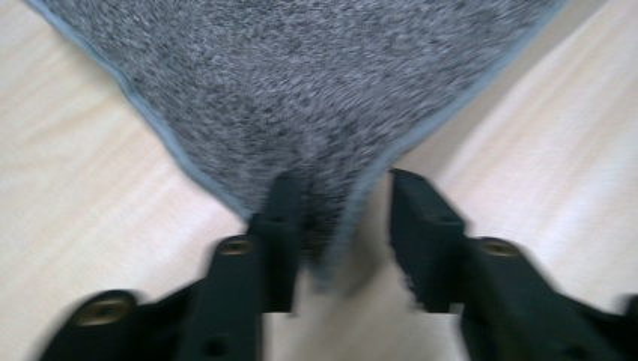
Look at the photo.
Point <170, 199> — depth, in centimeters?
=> 13.6 centimeters
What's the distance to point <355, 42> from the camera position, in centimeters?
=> 14.8 centimeters
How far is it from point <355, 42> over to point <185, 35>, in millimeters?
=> 85 millimeters
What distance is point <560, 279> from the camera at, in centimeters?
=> 11.4 centimeters
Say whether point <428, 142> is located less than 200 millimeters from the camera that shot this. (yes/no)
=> yes
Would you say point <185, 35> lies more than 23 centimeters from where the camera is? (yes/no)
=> no
